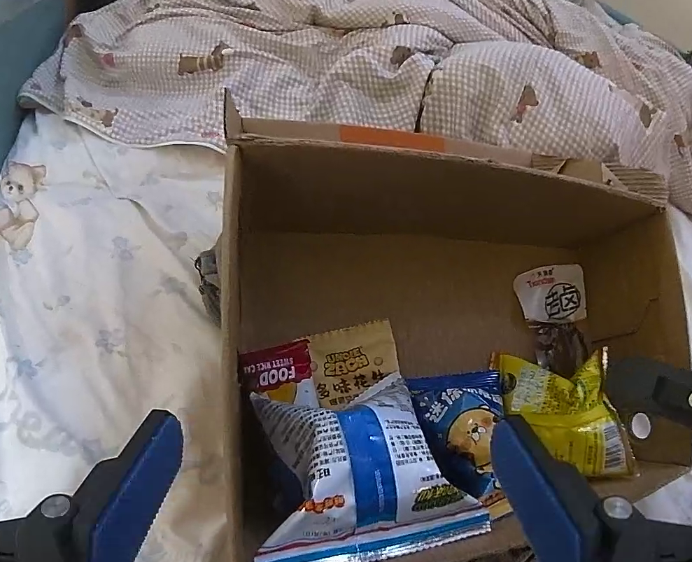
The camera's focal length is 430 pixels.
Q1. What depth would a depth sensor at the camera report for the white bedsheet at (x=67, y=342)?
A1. ~10.3 inches

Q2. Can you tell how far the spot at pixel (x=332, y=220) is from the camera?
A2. ~10.2 inches

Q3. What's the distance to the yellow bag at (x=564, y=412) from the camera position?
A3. ~8.8 inches

